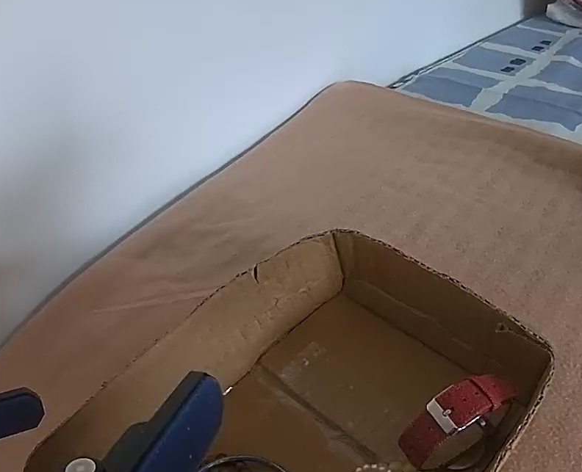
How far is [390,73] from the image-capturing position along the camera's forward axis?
661mm

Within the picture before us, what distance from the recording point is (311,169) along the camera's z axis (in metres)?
0.47

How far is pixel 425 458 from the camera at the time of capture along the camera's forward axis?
18.1 centimetres

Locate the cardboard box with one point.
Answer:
(538,381)

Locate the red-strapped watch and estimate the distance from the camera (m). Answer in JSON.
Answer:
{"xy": [461, 420], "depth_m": 0.174}

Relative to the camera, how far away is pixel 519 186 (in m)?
0.38

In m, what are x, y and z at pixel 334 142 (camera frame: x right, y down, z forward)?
(0.047, -0.105, 0.497)

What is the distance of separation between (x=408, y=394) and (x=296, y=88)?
41.7 centimetres

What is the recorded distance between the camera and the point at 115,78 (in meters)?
0.40

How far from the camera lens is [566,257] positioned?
0.998 feet

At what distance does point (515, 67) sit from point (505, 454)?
2.260 feet

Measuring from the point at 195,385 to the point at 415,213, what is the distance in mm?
310

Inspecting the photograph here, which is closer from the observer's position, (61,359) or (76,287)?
(61,359)

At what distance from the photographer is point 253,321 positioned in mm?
288

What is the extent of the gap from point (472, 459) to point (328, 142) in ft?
1.23

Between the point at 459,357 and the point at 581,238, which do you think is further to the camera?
the point at 581,238

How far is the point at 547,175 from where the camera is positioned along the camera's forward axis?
38.6 centimetres

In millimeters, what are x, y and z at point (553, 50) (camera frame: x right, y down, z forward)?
(478, -364, 701)

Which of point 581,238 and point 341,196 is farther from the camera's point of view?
point 341,196
